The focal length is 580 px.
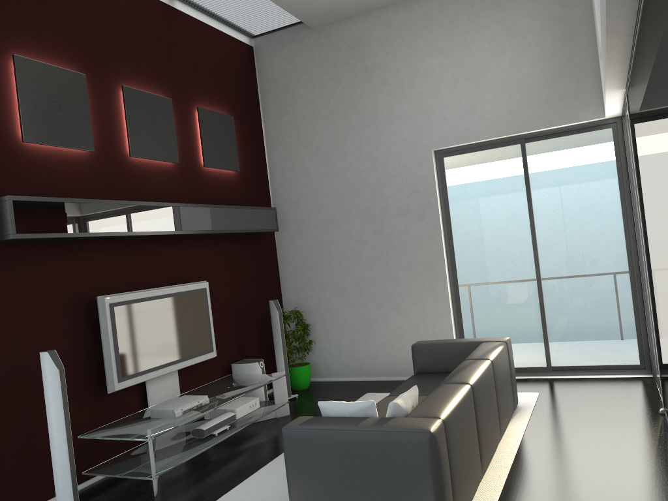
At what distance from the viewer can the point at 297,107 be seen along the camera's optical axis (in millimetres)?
7499

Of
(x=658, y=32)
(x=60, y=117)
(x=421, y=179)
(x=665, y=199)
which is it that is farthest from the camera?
(x=421, y=179)

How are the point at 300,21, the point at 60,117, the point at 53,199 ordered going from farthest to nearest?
1. the point at 300,21
2. the point at 60,117
3. the point at 53,199

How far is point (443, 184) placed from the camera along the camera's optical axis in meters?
6.83

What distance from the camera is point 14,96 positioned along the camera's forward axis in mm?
4454

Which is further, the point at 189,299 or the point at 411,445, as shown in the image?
the point at 189,299

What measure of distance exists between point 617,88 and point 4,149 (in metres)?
4.84

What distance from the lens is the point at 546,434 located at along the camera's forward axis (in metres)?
4.61

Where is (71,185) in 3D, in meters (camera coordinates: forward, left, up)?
(4.84, 2.20, 0.54)

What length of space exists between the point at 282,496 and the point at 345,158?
4363 mm

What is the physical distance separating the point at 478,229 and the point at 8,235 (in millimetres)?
4755

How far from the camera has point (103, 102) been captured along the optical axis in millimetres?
5257

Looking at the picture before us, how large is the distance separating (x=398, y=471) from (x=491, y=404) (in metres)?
1.52

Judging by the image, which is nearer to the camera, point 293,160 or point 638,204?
point 638,204

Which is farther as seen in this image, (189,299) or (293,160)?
(293,160)

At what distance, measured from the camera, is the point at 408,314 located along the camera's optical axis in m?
6.99

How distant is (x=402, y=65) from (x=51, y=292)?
4.59 m

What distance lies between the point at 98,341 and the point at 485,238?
167 inches

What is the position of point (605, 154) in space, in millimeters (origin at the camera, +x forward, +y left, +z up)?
(6115, -2872, 1017)

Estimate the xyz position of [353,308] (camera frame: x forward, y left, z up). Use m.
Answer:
(7.29, -0.25, -0.73)

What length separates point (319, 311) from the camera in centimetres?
750

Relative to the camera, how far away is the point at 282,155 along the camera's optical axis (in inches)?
300

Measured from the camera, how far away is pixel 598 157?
6.14 meters
